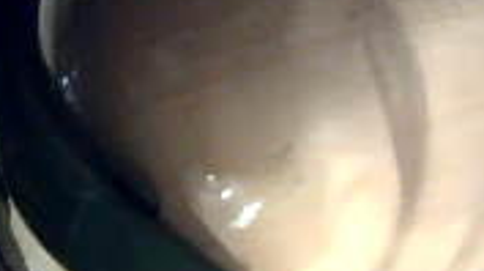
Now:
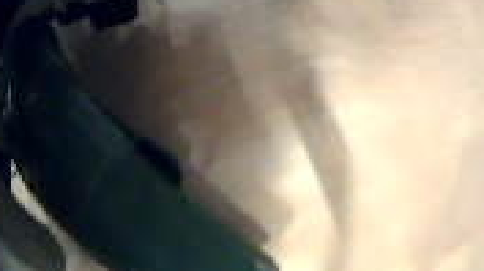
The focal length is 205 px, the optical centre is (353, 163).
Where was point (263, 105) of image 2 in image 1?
out of view
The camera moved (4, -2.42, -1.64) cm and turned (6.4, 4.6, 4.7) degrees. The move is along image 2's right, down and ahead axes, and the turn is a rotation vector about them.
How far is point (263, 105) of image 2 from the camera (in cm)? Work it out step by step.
Same point in image 1: out of view, so can't triangulate
Estimated depth ≈ 7.0 cm
